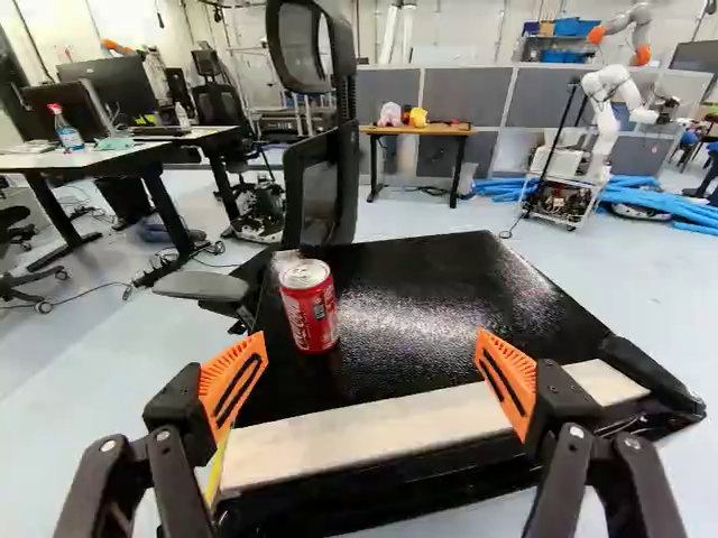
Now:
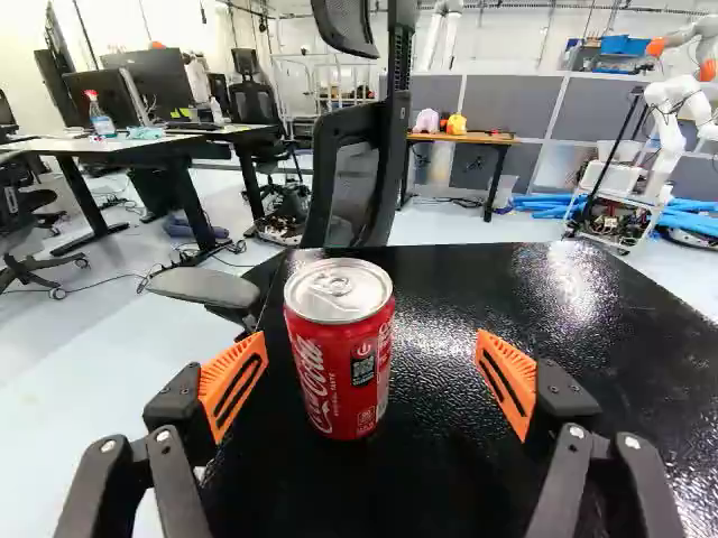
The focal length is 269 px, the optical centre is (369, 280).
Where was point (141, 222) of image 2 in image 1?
[114, 230]
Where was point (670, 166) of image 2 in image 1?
[608, 147]
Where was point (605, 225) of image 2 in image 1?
[554, 205]
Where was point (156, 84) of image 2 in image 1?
[118, 92]
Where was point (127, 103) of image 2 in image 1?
[91, 114]
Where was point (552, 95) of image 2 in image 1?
[504, 85]
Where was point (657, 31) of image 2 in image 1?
[606, 13]
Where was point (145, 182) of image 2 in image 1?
[114, 189]
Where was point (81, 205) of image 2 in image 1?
[51, 218]
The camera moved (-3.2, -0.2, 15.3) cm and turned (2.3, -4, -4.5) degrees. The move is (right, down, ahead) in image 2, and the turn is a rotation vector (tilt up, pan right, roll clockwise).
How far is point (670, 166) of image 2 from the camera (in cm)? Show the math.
In image 1: (608, 147)
Lens distortion: too large to triangulate
Estimated depth ~ 182.4 cm
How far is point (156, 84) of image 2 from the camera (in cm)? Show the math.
In image 1: (118, 92)
Lens distortion: too large to triangulate
Estimated depth ~ 163.7 cm
